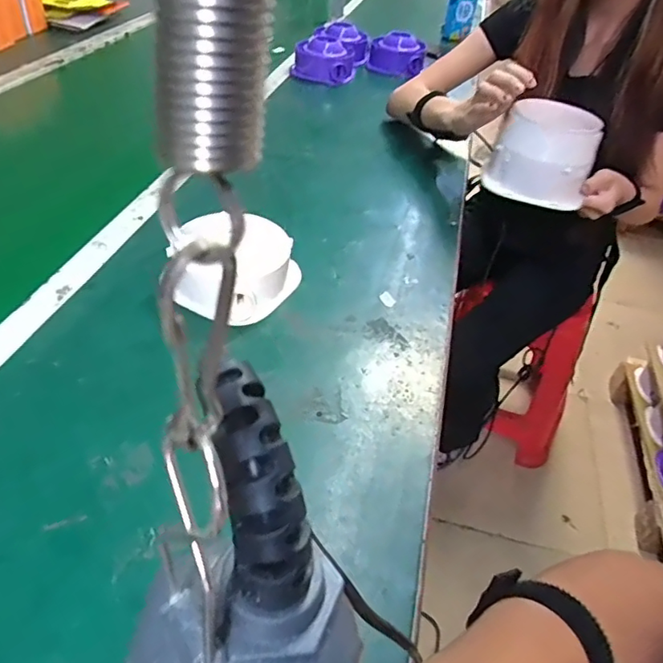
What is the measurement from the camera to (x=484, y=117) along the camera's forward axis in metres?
0.731

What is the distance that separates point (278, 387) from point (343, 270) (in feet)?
0.696

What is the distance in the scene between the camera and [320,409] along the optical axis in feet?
1.614

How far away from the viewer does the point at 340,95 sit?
1.144m

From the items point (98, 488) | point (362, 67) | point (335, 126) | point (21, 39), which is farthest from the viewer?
point (362, 67)

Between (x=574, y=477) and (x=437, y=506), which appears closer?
(x=437, y=506)

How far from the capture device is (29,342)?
516mm

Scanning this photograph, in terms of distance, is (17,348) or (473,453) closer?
(17,348)

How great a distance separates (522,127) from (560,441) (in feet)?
3.201

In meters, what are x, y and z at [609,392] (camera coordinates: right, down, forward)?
(0.768, 0.169, 1.553)

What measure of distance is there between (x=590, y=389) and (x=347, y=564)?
1370mm

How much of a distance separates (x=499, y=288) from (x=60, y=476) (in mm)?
962

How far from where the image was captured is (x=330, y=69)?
112.0 cm

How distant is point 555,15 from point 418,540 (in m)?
0.809

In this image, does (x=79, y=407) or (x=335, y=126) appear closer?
(x=79, y=407)

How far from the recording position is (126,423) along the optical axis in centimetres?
46.7

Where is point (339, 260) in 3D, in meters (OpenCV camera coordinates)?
(0.010, -0.087, 0.671)

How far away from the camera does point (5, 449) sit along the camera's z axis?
43.2 centimetres

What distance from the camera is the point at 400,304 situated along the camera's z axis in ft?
2.026

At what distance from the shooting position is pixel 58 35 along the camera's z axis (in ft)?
3.951

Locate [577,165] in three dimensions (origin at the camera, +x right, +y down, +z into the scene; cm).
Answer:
(30.8, -20.8, 69.5)

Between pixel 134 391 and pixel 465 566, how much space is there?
0.940 metres

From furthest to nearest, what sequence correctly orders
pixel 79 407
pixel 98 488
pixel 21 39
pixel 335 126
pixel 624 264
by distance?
pixel 624 264
pixel 21 39
pixel 335 126
pixel 79 407
pixel 98 488
